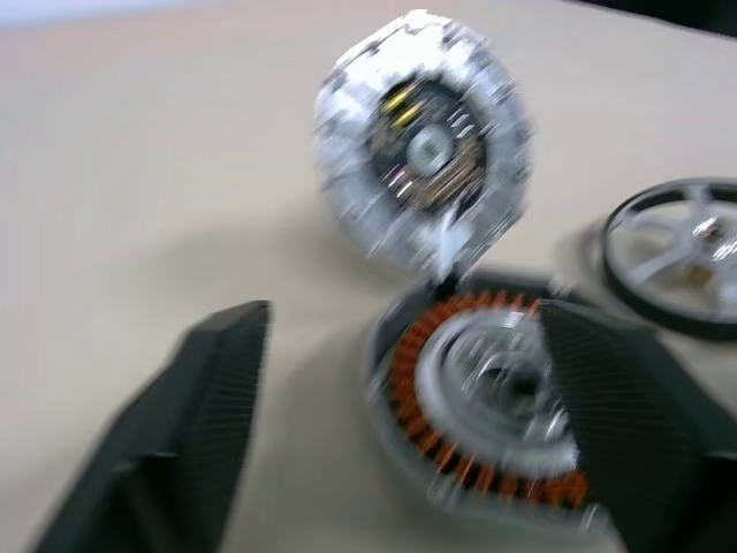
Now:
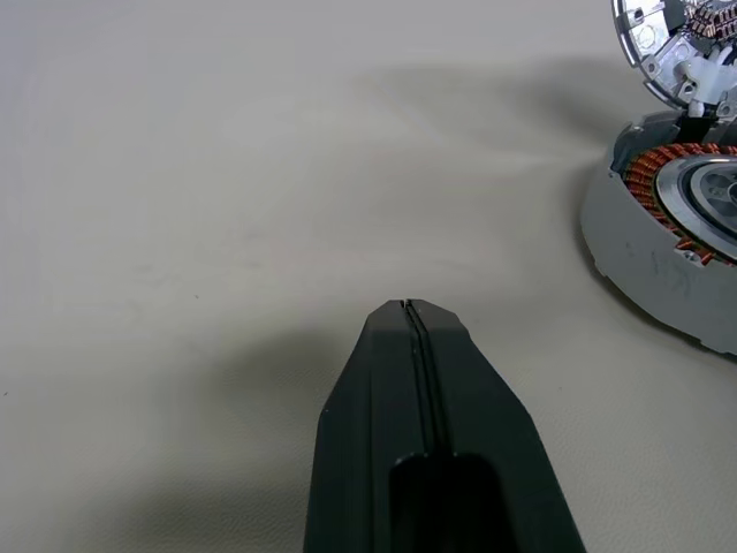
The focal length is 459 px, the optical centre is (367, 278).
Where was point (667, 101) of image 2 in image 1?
[412, 275]
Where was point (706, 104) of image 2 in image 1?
[444, 269]
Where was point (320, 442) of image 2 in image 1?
on the gripper
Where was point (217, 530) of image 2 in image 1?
out of view
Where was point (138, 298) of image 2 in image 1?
out of view
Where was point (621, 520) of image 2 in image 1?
out of view
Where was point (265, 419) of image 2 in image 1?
out of view
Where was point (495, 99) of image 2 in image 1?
[271, 272]
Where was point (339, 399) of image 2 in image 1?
on the gripper
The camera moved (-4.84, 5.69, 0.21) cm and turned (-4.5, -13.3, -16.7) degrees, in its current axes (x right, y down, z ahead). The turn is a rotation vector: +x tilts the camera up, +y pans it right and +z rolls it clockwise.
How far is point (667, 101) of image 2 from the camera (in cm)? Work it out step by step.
Same point in image 1: (412, 275)
Lens distortion: small
Without the rotation = (412, 275) rotated by (4.5, 13.3, 16.7) degrees = (527, 268)
Shift in y = 268 − 101 = 167 px
Pixels from centre = 268 − 278 = -10 px
Depth = (focal length × move down − pixels from centre × move ahead) ÷ shift = (459 × 5.69 − (-10) × 0.21) ÷ 167 = (2611.71 − (-2.1)) ÷ 167 = 2613.81 ÷ 167 = 15.7 cm
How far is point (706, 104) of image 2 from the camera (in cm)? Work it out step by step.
Same point in image 1: (444, 269)
Lens distortion: small
Without the rotation = (444, 269) rotated by (4.5, 13.3, 16.7) degrees = (564, 272)
Shift in y = 272 − 104 = 168 px
Pixels from centre = 272 − 278 = -6 px
Depth = (focal length × move down − pixels from centre × move ahead) ÷ shift = (459 × 5.69 − (-6) × 0.21) ÷ 168 = (2611.71 − (-1.26)) ÷ 168 = 2612.97 ÷ 168 = 15.6 cm
